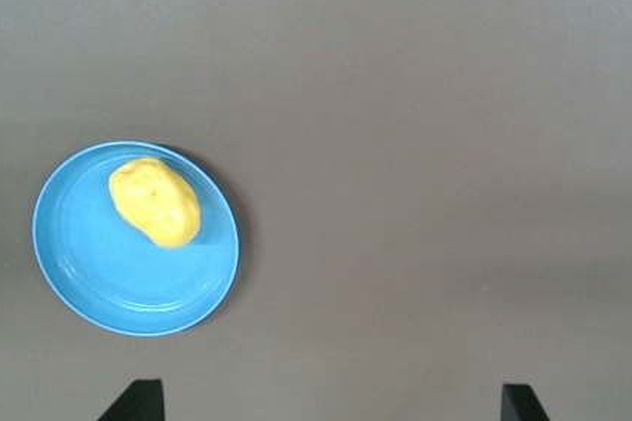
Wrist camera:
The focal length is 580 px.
Which is wider when you consider the real objects, the plate at (132, 286) or the lumpy yellow potato? Answer in JSON.
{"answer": "plate"}
how far and which way, in camera directions (left/right, up/down, forward/back), is the lumpy yellow potato at (153, 197) from the plate at (132, 286)? (in mm) No need to be exact. Count right and down and forward as positive. Answer in JSON.
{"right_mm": 47, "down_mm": -91, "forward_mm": -66}
